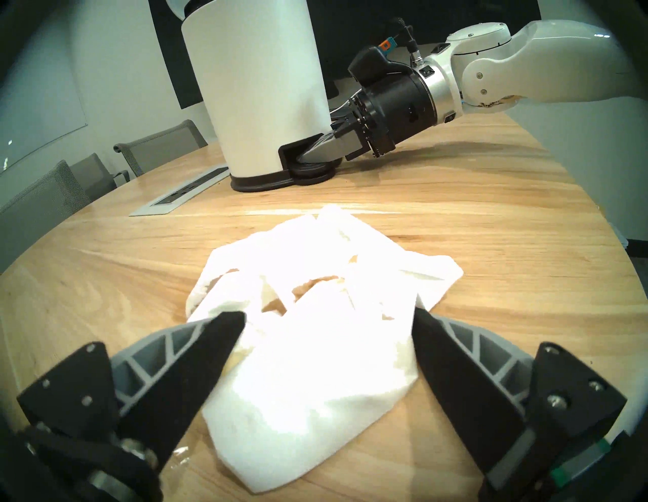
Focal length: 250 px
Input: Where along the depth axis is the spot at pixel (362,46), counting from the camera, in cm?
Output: 80.1 centimeters
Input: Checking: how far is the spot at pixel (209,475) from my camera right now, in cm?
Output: 7.5 centimeters
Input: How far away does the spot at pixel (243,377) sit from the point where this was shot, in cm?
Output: 8.6 centimeters
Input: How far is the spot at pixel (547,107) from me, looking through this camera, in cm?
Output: 76.4 centimeters
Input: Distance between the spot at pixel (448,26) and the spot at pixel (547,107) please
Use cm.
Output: 51.3 centimeters
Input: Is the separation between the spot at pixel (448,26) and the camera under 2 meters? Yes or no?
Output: yes
